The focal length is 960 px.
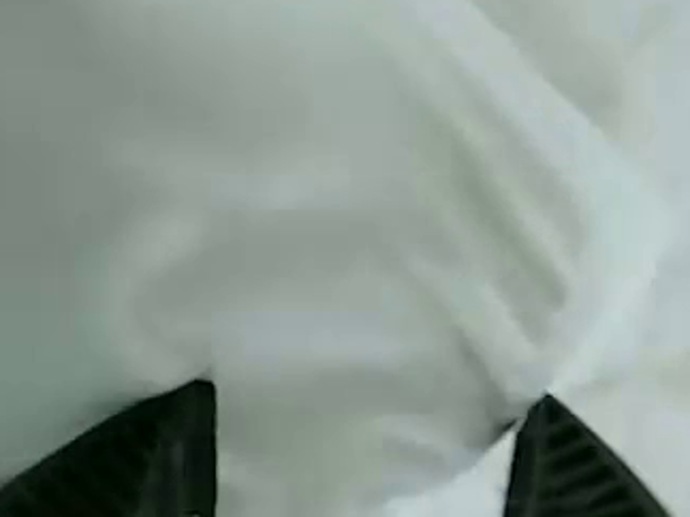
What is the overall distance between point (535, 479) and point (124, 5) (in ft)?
0.253

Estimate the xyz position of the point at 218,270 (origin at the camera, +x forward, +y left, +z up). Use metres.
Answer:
(0.137, 0.018, -0.002)

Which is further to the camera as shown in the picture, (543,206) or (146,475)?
(543,206)

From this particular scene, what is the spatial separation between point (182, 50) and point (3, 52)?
0.079 ft

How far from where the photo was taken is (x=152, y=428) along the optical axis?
0.121 meters

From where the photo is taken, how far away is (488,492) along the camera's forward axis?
15.8 centimetres

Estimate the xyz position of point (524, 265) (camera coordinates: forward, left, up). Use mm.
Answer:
(141, -26, -1)

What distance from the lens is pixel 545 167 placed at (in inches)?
5.35

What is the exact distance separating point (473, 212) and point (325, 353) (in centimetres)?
3.0

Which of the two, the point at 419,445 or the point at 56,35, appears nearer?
the point at 56,35

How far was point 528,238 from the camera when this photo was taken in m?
0.139

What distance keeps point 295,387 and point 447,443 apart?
2.6 cm

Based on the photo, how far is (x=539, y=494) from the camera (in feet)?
0.351

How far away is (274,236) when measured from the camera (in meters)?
0.136

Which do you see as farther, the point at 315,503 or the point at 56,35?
the point at 315,503

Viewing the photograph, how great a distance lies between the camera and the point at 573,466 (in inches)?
4.46

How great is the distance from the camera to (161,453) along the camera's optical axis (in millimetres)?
116

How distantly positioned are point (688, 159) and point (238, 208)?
0.063 metres

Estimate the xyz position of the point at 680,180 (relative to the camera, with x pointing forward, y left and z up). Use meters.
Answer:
(0.140, -0.047, 0.011)

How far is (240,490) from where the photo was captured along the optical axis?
15.4 centimetres

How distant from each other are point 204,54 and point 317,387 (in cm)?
5.2
